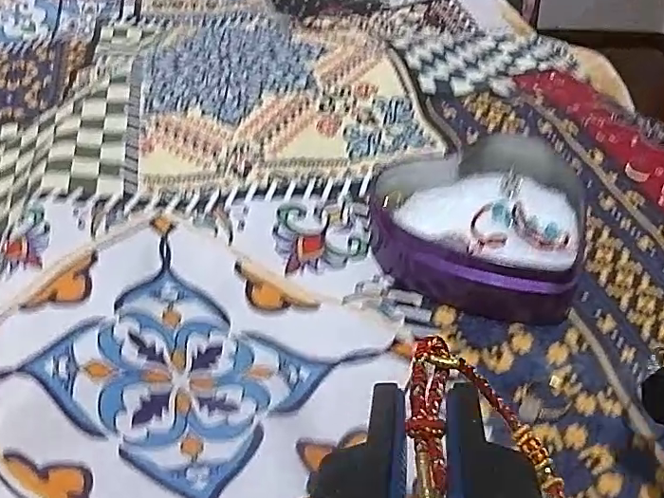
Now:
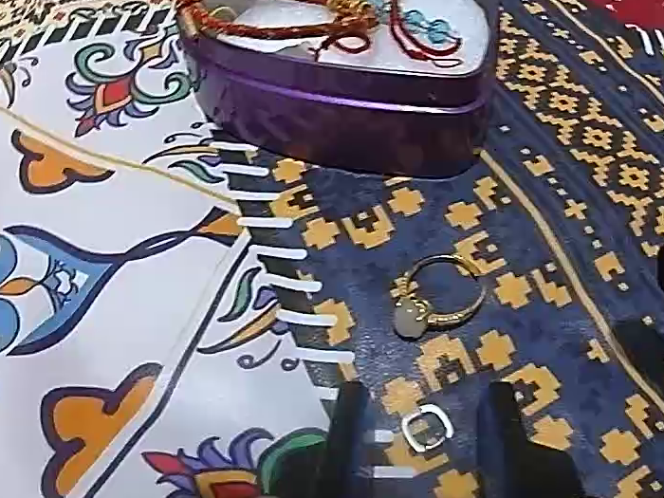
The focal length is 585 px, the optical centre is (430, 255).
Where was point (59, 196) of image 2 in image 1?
[278, 316]
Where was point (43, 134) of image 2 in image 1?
[261, 270]
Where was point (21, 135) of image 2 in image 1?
[242, 267]
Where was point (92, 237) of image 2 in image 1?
[309, 347]
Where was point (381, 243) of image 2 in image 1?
[507, 369]
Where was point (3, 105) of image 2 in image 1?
[224, 241]
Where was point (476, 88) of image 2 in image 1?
[572, 273]
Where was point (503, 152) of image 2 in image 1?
[584, 313]
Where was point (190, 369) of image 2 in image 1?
hidden
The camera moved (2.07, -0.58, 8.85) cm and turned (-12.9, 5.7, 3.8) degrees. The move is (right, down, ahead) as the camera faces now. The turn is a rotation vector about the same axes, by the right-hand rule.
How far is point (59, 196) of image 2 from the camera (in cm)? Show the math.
Match in image 1: (278, 316)
Lens distortion: too large to triangulate
Depth by eye ≈ 14.3 cm
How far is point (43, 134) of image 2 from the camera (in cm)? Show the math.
Match in image 1: (261, 270)
Lens distortion: too large to triangulate
Depth by eye ≈ 15.4 cm
